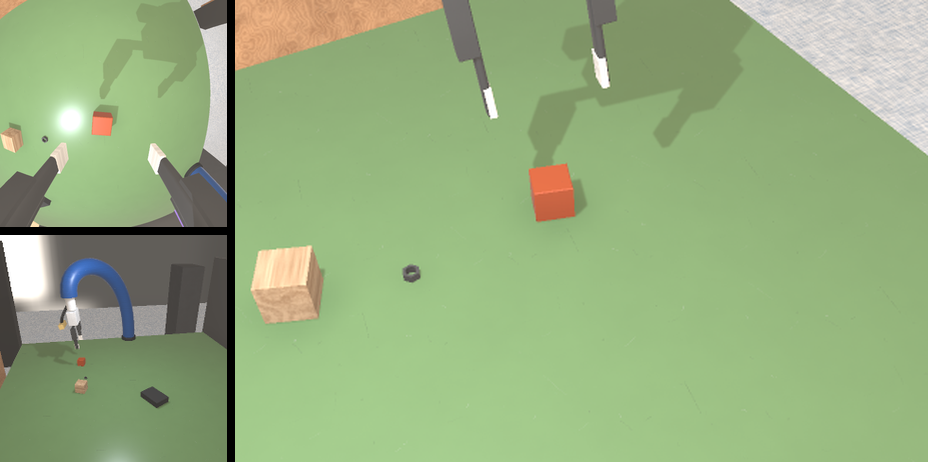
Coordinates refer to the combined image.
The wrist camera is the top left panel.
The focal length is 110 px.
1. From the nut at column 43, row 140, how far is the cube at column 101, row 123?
Roughly 15 centimeters
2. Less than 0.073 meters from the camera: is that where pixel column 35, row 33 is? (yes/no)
No
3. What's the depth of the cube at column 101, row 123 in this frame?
Roughly 18 centimeters
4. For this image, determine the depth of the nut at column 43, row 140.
Roughly 20 centimeters
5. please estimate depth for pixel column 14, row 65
Roughly 15 centimeters
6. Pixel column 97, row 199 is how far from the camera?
Roughly 29 centimeters
